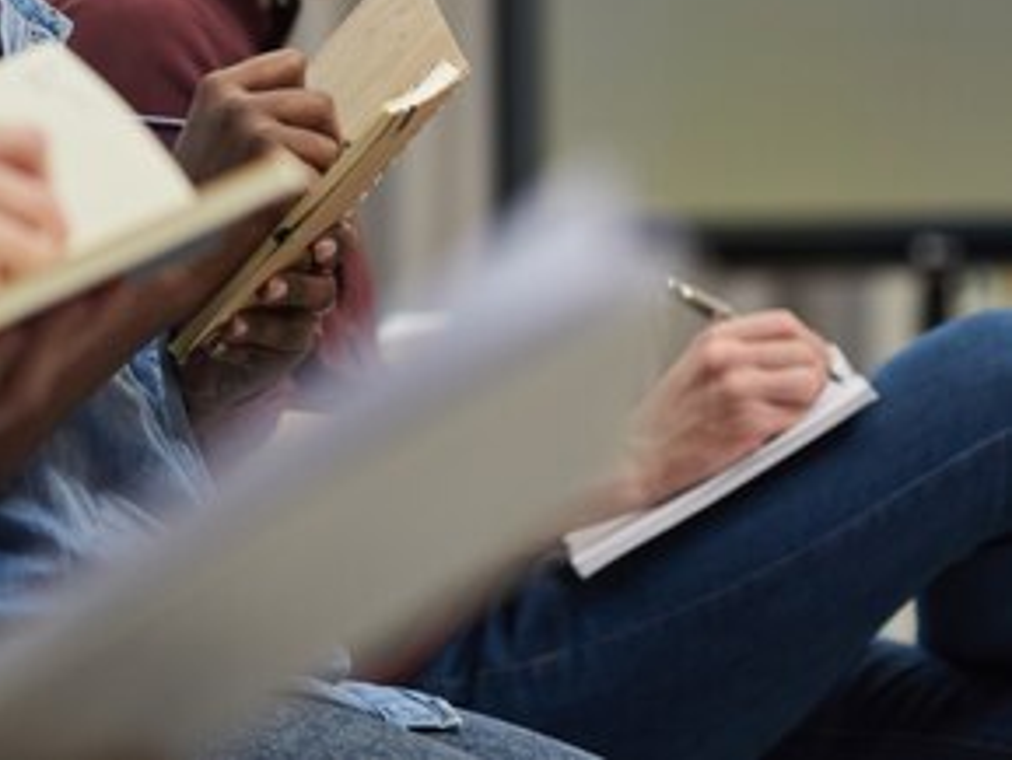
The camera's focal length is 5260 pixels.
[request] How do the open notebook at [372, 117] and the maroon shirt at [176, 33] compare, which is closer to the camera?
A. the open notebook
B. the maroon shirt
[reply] A.
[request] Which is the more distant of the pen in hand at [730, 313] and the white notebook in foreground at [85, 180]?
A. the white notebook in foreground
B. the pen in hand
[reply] B.
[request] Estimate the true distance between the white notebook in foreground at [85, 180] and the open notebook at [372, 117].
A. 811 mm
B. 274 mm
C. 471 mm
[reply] C.
